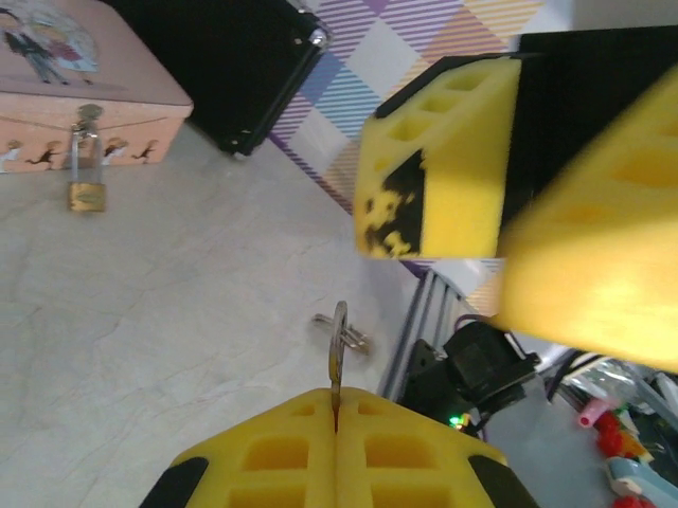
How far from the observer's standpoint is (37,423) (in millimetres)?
261

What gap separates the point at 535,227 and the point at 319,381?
1.299 feet

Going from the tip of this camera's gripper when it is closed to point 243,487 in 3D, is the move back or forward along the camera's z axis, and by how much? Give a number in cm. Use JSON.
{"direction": "back", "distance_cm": 3.5}

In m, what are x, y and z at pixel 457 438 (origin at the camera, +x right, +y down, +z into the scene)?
(0.020, 0.030, 0.068)

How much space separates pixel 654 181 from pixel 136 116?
1.443 ft

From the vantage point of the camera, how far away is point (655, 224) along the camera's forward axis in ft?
0.177

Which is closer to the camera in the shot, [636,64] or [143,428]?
[636,64]

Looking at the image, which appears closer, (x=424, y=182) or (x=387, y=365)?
(x=424, y=182)

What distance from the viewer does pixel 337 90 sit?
0.705m

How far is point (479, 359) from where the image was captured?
0.421 metres

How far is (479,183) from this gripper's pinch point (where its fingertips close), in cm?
6.8

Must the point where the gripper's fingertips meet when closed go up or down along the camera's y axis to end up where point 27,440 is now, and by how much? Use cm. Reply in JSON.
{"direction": "down", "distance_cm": 7.9}

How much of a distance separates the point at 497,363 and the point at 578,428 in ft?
1.524

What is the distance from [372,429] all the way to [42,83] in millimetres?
398

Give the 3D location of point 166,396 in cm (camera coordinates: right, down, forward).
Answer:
(-13.0, 11.0, 32.3)

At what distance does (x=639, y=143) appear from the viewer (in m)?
0.067

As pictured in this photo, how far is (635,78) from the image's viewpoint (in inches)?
4.01

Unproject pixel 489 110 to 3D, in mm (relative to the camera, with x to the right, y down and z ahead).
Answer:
(39, -36, 102)

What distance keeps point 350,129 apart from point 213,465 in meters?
0.711

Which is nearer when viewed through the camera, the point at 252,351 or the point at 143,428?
the point at 143,428

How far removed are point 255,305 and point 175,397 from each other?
0.138 m

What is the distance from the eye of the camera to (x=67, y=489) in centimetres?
25.0

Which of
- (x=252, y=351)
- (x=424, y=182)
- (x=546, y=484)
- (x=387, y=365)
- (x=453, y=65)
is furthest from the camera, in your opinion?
(x=546, y=484)

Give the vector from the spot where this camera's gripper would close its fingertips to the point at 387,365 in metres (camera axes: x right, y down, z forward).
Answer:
(0.067, 0.102, 0.425)

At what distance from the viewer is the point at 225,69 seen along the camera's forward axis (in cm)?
52.4

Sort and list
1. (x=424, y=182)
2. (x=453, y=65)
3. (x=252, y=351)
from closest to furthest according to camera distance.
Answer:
(x=424, y=182) < (x=453, y=65) < (x=252, y=351)

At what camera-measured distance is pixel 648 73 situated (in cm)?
9.9
